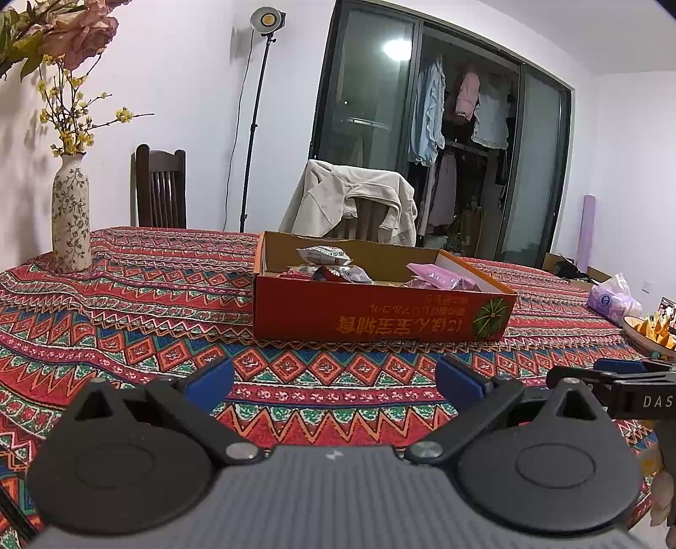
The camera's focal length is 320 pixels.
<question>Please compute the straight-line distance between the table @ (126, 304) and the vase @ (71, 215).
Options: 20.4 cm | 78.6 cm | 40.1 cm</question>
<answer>20.4 cm</answer>
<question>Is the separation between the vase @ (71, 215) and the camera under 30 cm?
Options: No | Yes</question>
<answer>No</answer>
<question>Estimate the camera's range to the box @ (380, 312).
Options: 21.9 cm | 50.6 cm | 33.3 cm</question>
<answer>33.3 cm</answer>
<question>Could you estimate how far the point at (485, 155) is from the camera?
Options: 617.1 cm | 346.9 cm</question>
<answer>346.9 cm</answer>
